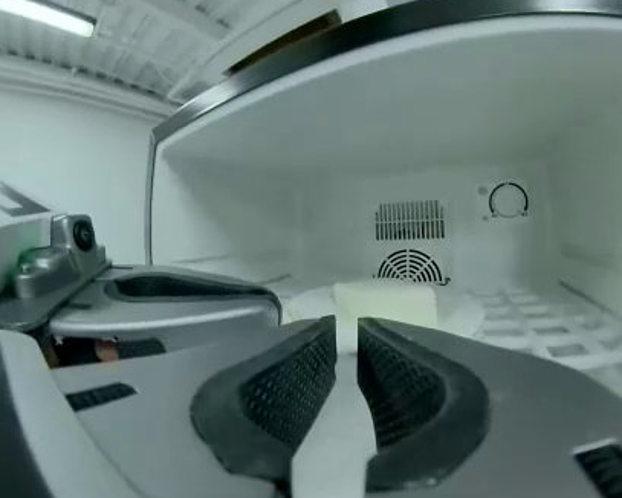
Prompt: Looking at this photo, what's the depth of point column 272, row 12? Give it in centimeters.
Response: Approx. 144.9cm.

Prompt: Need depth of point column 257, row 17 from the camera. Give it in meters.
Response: Approx. 1.529m.

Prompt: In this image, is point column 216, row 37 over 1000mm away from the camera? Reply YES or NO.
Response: YES.

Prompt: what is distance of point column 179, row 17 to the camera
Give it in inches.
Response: Approx. 56.0in.

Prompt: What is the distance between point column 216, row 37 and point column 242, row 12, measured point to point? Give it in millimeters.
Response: Approx. 390mm.

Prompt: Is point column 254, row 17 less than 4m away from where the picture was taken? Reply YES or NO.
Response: YES.

